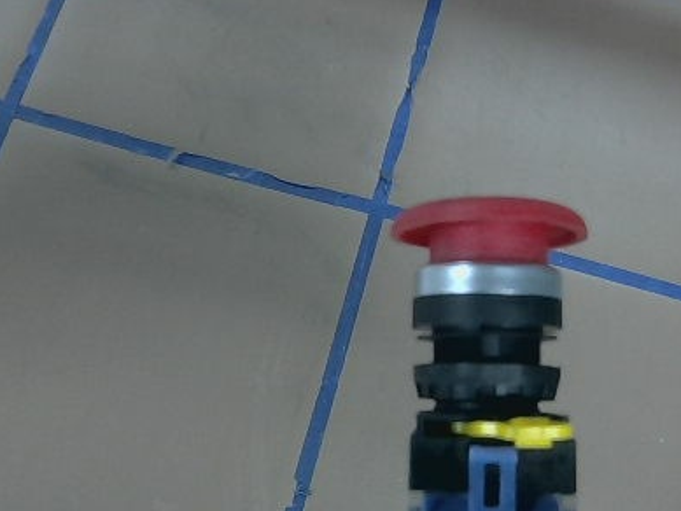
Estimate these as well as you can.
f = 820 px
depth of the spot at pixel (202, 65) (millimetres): 527
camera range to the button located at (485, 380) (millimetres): 150
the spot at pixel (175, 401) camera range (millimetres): 471
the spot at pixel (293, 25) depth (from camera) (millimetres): 535
